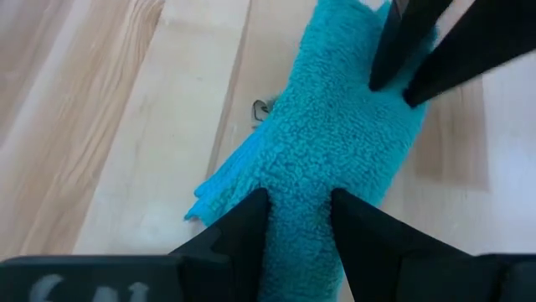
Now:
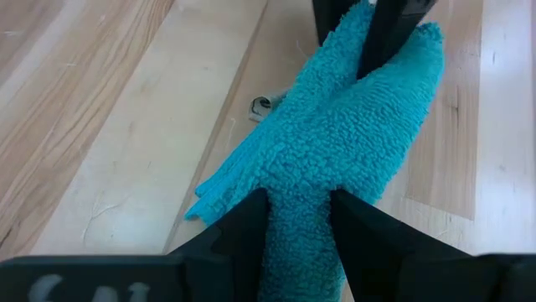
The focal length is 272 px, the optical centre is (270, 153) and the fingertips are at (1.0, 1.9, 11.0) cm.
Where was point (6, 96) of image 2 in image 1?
[16, 137]
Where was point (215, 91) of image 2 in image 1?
[212, 100]
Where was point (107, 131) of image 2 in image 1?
[115, 154]
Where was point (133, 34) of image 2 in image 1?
[125, 57]
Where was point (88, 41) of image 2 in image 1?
[83, 70]
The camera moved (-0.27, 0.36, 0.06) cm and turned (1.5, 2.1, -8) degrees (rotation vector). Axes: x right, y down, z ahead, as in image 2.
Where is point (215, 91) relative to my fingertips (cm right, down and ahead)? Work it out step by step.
Same point in image 1: (212, 100)
Lens distortion: small
With the camera's turn undone = (212, 100) rotated by (-1.5, -2.1, 8) degrees = (209, 99)
Shift in y = 99 − 91 = 8 px, too small to triangulate
Depth by eye ≈ 12.2 cm
Right of the camera = (x − centre x) × depth / focal length = (215 − 270) × 12.2 / 272 = -2.5 cm
Down from the camera = (y − centre y) × depth / focal length = (91 − 153) × 12.2 / 272 = -2.8 cm
Offset = (right, down, depth) − fingertips = (-2.5, -2.8, 12.2) − (1.0, 1.9, 11.0) = (-3.5, -4.7, 1.2) cm
Between the fingers? no
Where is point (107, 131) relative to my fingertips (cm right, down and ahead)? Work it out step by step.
Same point in image 1: (115, 154)
Lens distortion: small
With the camera's turn undone = (115, 154) rotated by (-1.5, -2.1, 8) degrees = (103, 138)
Shift in y = 138 − 131 = 7 px, too small to triangulate
Depth by eye ≈ 11.0 cm
Right of the camera = (x − centre x) × depth / focal length = (107 − 270) × 11.0 / 272 = -6.6 cm
Down from the camera = (y − centre y) × depth / focal length = (131 − 153) × 11.0 / 272 = -0.9 cm
Offset = (right, down, depth) − fingertips = (-6.6, -0.9, 11.0) − (1.0, 1.9, 11.0) = (-7.6, -2.8, 0.0) cm
Between the fingers? no
